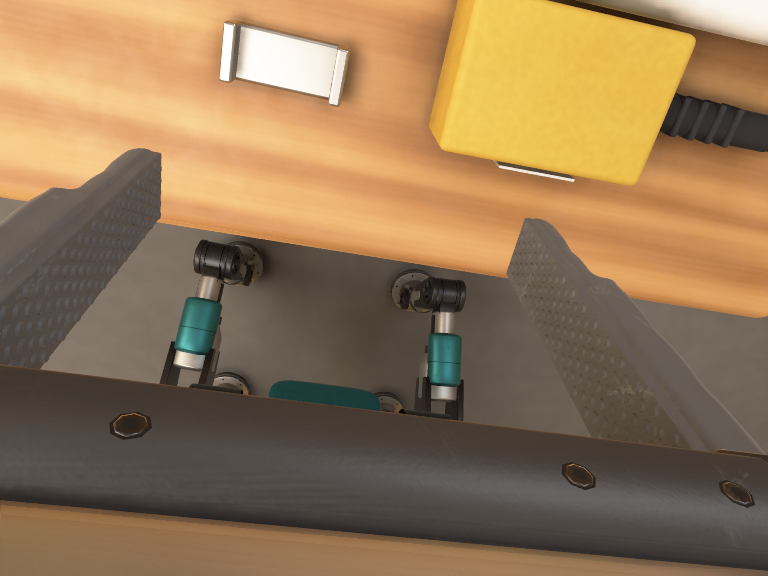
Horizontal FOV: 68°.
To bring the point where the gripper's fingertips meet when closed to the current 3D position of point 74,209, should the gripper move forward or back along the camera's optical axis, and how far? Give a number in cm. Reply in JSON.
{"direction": "back", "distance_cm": 6.7}

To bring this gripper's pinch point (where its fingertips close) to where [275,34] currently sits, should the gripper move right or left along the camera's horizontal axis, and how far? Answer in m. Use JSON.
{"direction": "left", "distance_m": 0.054}

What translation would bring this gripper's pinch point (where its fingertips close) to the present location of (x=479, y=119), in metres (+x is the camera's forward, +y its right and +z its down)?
(0.126, 0.070, -0.073)

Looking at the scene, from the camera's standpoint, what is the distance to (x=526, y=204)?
42.3 centimetres

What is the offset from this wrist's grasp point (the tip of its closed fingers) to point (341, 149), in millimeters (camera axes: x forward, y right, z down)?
(190, -16, -71)

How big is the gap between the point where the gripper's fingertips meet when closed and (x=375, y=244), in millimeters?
225

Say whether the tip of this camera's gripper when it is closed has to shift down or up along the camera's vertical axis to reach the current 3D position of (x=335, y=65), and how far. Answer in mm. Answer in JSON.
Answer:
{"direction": "up", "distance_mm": 111}

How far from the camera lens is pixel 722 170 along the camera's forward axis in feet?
1.37

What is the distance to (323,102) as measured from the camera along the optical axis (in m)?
0.38

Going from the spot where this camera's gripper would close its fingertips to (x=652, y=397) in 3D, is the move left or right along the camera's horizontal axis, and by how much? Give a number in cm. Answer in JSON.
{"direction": "right", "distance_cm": 7.1}

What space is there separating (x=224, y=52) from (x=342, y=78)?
0.07 metres

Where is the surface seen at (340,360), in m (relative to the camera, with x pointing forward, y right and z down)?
(1.353, -0.103, 0.172)

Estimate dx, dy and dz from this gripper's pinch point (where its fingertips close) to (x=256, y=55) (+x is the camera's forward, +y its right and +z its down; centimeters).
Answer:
(15.3, -6.7, -12.1)

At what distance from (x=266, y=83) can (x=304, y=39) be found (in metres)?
0.04

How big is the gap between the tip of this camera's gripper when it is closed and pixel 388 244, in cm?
22.6

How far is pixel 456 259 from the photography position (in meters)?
0.44

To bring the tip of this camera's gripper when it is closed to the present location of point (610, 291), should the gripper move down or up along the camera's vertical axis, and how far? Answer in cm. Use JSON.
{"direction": "down", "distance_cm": 2.7}

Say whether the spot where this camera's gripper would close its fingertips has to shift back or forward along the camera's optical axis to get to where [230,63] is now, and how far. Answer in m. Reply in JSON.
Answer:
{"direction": "forward", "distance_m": 0.139}

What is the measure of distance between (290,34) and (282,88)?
1.30 inches

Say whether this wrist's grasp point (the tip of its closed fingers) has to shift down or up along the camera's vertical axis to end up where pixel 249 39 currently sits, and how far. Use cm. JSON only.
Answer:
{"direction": "up", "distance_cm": 12.9}
